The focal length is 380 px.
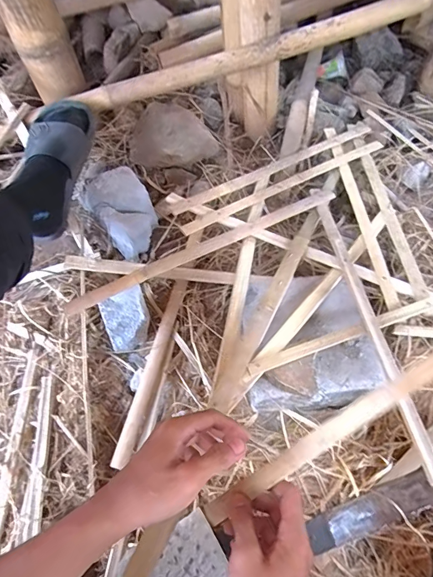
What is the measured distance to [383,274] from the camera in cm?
61.8

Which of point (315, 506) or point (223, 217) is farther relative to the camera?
point (223, 217)

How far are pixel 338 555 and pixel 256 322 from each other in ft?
1.029

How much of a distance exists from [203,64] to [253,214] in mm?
317

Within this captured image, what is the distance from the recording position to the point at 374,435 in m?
0.546

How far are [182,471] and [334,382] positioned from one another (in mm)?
287

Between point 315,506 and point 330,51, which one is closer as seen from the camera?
point 315,506

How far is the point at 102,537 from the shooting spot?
0.315 meters

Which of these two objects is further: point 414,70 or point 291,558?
point 414,70

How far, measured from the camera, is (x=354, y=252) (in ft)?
2.163

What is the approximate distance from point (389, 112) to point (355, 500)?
898mm

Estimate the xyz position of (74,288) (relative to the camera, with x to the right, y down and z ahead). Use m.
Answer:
(-0.267, 0.001, 0.717)

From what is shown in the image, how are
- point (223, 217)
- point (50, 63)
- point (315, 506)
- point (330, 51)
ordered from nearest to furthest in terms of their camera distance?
point (315, 506)
point (223, 217)
point (50, 63)
point (330, 51)

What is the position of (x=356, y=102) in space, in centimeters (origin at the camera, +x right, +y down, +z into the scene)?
(36.6, -48.8, 100.2)

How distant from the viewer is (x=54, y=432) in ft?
1.938

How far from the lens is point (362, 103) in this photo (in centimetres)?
99.8

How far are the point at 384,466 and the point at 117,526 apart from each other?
36.5 centimetres

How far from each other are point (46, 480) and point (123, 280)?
30.7 cm

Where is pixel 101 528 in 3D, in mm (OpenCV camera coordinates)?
(-94, 197, 314)

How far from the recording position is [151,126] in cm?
86.9

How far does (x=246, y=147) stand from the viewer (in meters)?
0.945

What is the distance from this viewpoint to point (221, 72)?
2.511 ft

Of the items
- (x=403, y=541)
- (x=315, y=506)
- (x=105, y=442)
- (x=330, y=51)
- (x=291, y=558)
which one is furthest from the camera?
(x=330, y=51)
